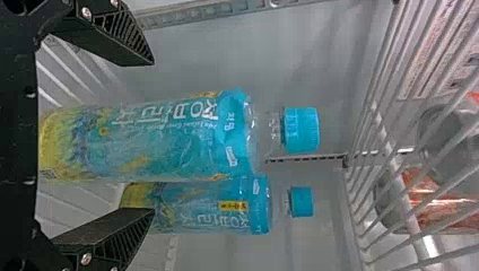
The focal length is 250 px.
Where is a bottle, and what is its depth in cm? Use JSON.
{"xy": [228, 206], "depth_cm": 23.9}
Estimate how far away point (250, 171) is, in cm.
15.7
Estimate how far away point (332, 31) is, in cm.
22.6
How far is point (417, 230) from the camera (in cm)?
18.8
